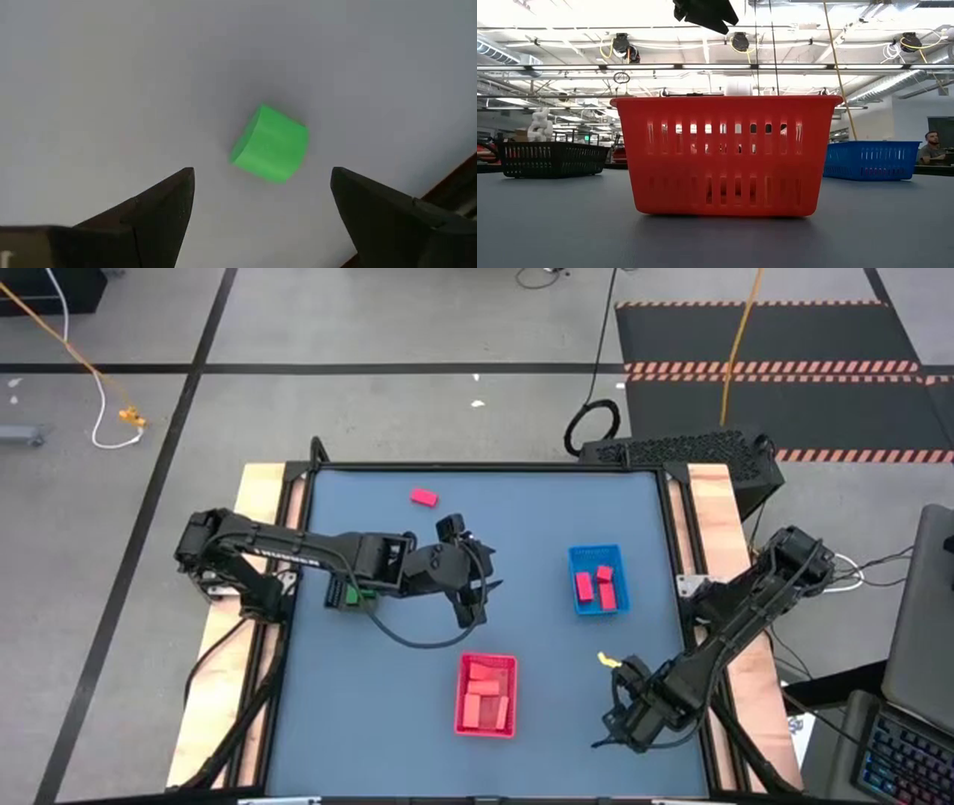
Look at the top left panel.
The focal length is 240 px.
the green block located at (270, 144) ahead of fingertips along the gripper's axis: 0.022 m
